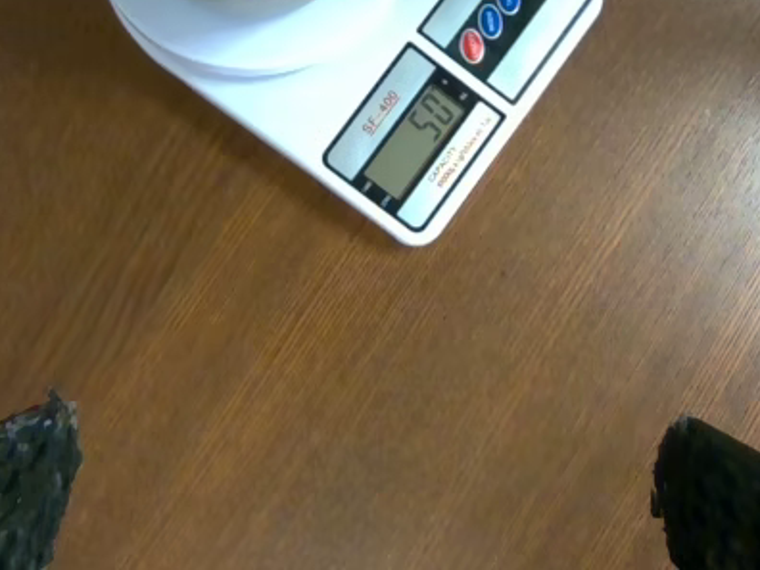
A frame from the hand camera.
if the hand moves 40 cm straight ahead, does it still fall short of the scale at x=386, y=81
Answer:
no
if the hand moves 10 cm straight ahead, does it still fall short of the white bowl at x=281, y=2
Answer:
yes
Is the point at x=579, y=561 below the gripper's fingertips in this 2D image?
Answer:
yes
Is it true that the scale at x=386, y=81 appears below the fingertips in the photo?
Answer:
no
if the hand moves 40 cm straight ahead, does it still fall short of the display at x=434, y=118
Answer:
no
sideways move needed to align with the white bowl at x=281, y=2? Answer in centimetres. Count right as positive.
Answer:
-3.8
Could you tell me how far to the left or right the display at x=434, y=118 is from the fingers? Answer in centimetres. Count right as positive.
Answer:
2.6
